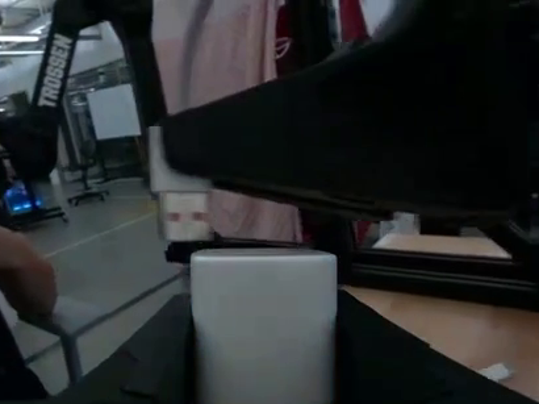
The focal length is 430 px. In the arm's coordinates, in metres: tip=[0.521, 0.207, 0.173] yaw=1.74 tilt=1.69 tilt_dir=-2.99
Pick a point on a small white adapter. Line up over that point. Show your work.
Small white adapter: pixel (263, 344)
Where the gripper would land: (259, 311)
Gap right in the picture ≈ -0.001 m
Gap up in the picture ≈ -0.023 m
Picture right, in the arm's axes = (cos(yaw), sin(yaw)) = (cos(1.74), sin(1.74)) = (-0.168, 0.986)
Picture up, in the arm's axes = (-sin(yaw), cos(yaw)) = (-0.986, -0.168)
Move = gap right × picture right + gap up × picture up = -0.001 × (-0.168, 0.986) + (-0.023) × (-0.986, -0.168) = (0.023, 0.003) m
New position = tip + move = (0.521, 0.207) + (0.023, 0.003) = (0.544, 0.210) m
Length of the move = √(0.023² + 0.003²) = 0.023 m
Lined up already (within 0.02 m)? 0.023 ≥ 0.02, so no
